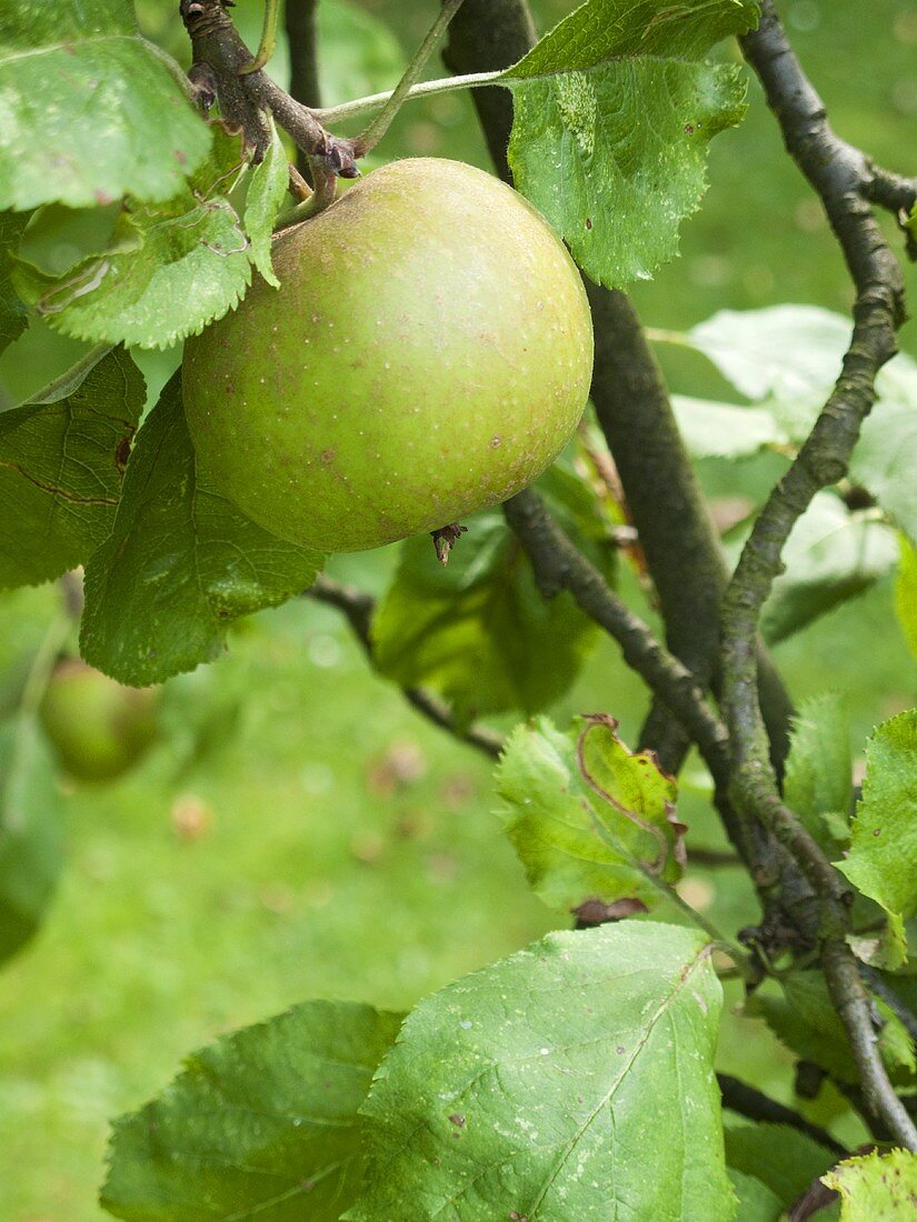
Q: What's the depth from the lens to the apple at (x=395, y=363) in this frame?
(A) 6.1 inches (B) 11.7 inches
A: (B)
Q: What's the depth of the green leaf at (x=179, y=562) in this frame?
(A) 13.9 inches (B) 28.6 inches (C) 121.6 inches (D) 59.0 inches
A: (A)
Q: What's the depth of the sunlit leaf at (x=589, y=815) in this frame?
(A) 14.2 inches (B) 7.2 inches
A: (A)
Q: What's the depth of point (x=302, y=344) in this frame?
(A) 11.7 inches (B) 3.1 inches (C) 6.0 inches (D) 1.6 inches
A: (A)
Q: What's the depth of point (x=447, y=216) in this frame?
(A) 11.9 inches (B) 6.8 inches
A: (A)
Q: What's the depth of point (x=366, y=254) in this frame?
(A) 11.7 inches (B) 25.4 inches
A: (A)
